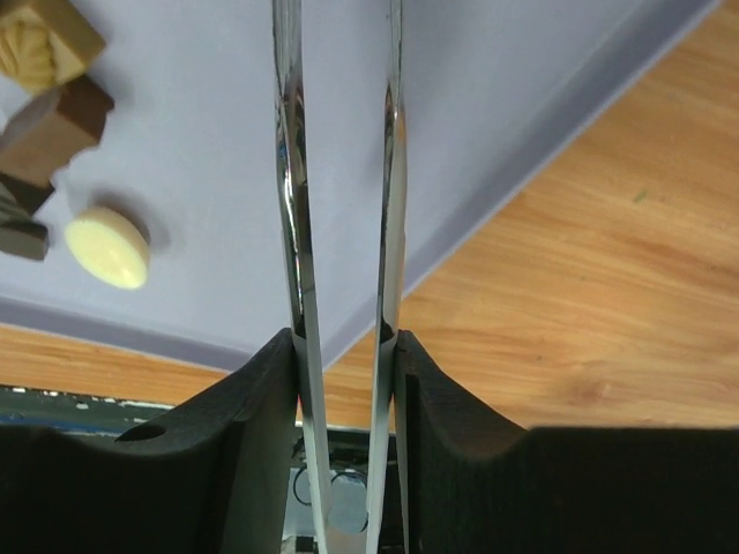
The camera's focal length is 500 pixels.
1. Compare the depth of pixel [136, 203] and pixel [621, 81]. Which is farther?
pixel [136, 203]
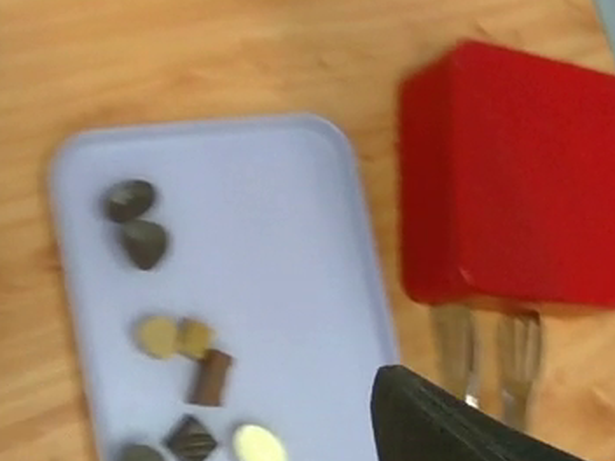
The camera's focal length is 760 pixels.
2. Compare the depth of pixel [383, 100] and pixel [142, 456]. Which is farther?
pixel [383, 100]
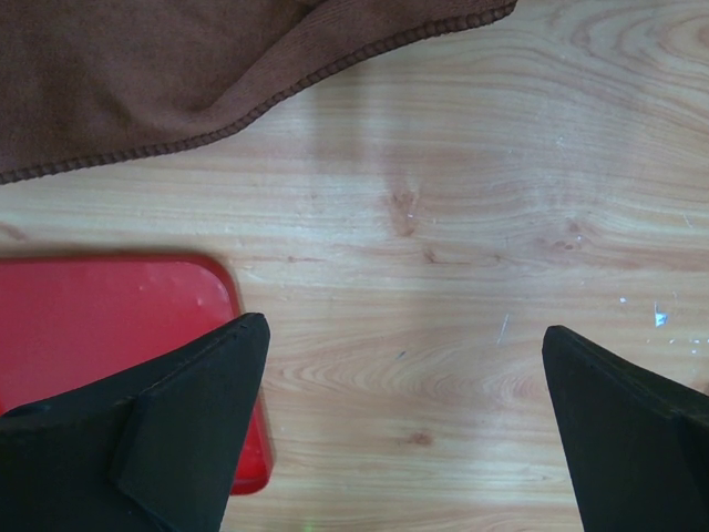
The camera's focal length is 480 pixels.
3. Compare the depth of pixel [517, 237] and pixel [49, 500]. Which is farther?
pixel [517, 237]
